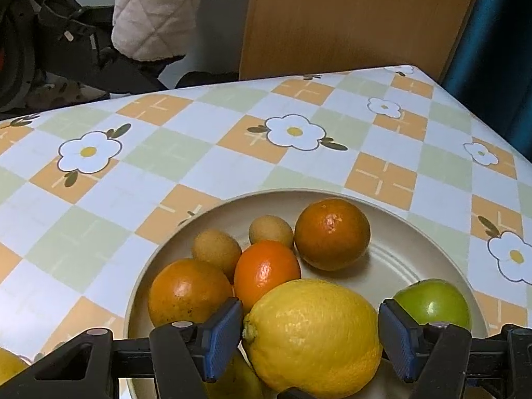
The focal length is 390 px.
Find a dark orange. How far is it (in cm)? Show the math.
Pixel: (332, 233)
Endpoints: (307, 206), (355, 262)
Apparent size = sqrt((355 - 307)**2 + (262 - 206)**2) = 74 px
Physical size ~ 4.3 cm
Distance from the camera = focal length * physical size / apparent size = 390 * 4.3 / 74 = 22.7 cm
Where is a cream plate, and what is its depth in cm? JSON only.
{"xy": [399, 245], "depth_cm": 25.3}
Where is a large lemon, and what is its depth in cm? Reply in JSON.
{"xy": [313, 337], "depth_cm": 14.4}
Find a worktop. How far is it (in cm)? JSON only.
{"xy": [163, 155], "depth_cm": 29.3}
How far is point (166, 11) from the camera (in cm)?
58.0
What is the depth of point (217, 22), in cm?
96.6
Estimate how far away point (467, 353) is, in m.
0.088
